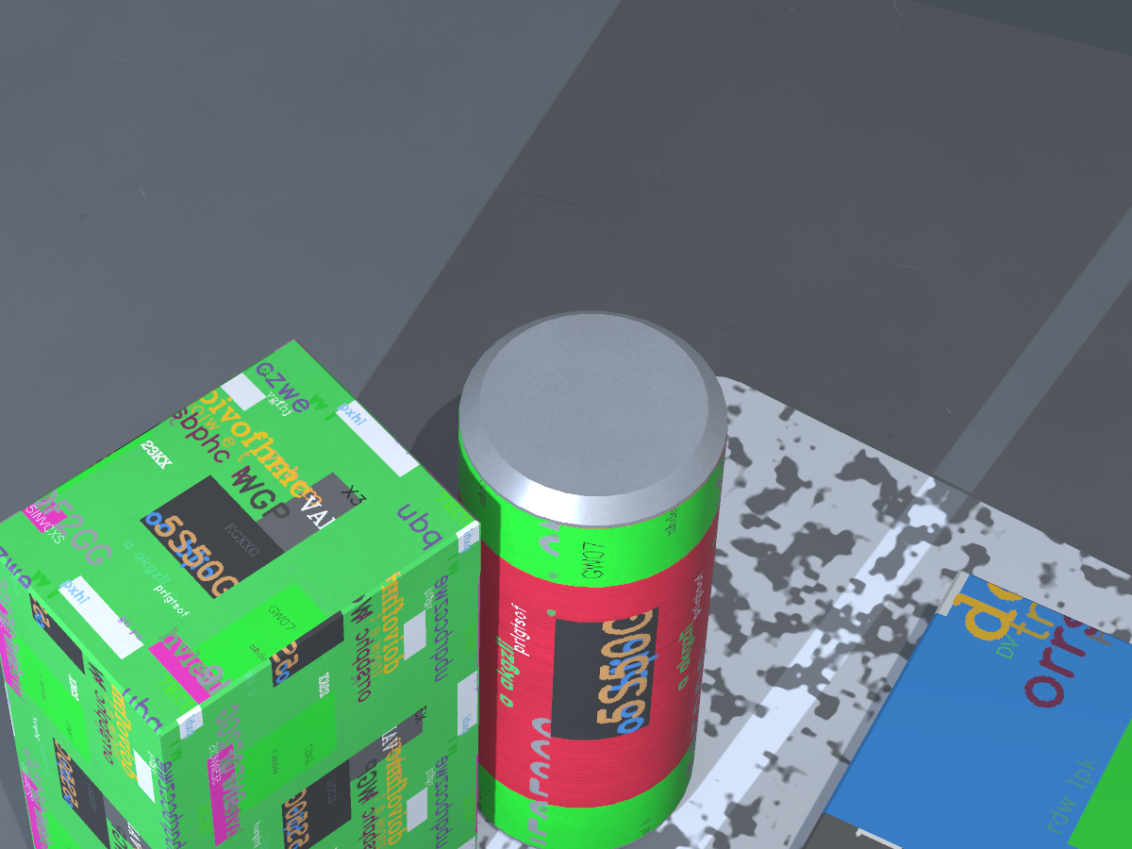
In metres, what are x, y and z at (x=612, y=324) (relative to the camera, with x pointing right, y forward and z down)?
(0.009, 0.730, -0.020)

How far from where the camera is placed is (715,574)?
857 millimetres

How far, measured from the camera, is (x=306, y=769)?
2.374 feet

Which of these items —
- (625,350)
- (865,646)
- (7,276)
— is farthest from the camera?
(7,276)

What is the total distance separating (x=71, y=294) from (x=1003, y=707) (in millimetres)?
277

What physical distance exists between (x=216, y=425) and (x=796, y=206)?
25.1 centimetres

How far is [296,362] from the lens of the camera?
2.384ft

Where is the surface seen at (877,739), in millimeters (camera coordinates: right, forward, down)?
(63, 743, 64)

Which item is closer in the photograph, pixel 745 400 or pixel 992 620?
pixel 992 620

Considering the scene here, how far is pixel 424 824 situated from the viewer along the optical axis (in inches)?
30.63

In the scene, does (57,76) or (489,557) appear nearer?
(489,557)

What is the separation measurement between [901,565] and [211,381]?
17.3cm

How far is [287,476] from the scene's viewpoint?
2.329 ft

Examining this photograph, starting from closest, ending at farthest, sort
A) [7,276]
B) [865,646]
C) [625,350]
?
[625,350], [865,646], [7,276]

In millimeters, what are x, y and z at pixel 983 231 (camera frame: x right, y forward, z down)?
(105, 922, -49)

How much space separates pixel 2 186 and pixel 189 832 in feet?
0.87

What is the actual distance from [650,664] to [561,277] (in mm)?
182

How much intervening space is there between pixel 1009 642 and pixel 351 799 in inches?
5.50

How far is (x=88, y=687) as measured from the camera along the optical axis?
2.281ft

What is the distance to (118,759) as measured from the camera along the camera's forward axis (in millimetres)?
705

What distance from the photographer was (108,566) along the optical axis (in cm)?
69.6

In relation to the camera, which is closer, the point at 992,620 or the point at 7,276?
the point at 992,620

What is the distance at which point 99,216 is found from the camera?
91.8cm
